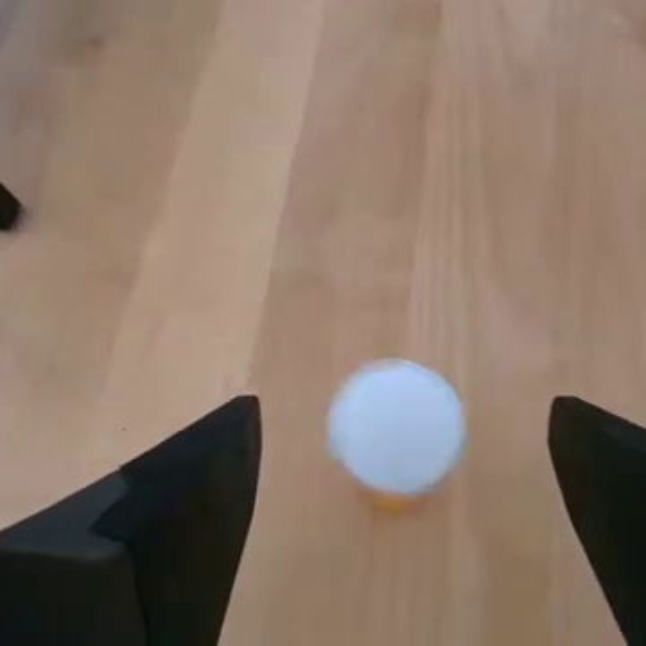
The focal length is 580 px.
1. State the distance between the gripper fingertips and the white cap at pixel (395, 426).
approx 2mm
